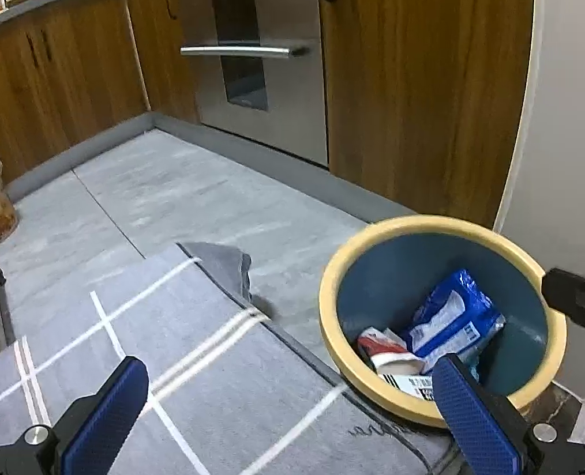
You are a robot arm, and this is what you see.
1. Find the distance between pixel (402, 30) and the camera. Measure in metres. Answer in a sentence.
That's 0.510 m.
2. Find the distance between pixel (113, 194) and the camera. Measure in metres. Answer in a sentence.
That's 1.088 m.
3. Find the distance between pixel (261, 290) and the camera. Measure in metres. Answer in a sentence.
That's 0.700 m.
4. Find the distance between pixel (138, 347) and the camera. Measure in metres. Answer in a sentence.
That's 0.334 m.
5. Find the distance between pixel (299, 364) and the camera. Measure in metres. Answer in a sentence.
That's 0.306 m.
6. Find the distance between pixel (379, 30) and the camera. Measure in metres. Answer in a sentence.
That's 0.542 m.
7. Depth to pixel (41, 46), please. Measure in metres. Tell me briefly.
About 0.990 m.
